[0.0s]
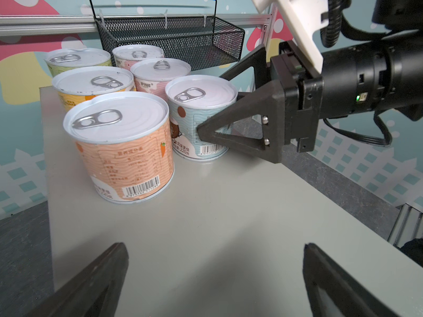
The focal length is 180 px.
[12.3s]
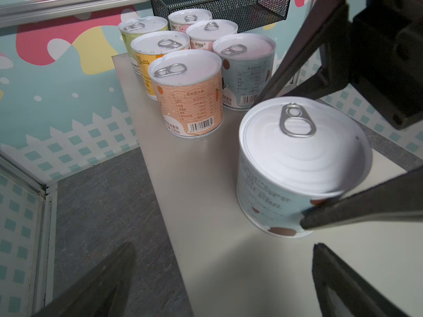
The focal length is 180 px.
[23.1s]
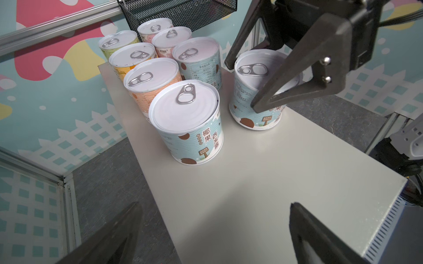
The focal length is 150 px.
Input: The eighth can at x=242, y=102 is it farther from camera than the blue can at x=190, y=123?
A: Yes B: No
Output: A
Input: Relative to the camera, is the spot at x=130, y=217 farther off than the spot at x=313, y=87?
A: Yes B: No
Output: B
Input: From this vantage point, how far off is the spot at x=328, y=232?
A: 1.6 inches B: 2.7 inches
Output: B
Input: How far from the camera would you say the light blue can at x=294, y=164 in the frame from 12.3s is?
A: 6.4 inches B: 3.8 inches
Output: B
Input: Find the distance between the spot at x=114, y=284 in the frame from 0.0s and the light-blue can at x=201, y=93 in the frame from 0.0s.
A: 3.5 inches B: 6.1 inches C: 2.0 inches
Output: B
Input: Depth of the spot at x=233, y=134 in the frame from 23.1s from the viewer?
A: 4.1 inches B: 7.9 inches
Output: B
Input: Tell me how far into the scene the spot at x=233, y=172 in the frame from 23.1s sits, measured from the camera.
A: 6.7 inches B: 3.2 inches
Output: A
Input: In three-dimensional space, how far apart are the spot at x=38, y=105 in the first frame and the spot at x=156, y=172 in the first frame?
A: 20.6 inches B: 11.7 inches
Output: A
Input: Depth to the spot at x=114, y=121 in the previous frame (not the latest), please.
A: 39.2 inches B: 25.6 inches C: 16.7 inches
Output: B
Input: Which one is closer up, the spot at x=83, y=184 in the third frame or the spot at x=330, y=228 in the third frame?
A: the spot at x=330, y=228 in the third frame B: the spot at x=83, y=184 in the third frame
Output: A
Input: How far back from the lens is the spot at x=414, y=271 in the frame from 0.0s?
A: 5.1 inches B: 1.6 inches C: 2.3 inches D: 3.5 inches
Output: A
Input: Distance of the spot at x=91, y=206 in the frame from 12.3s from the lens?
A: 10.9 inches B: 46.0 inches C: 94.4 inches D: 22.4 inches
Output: D
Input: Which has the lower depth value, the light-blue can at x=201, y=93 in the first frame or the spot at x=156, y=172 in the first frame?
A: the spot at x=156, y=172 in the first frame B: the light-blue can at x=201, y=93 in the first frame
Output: A
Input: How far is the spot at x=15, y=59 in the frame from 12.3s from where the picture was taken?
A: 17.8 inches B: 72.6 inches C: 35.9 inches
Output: A
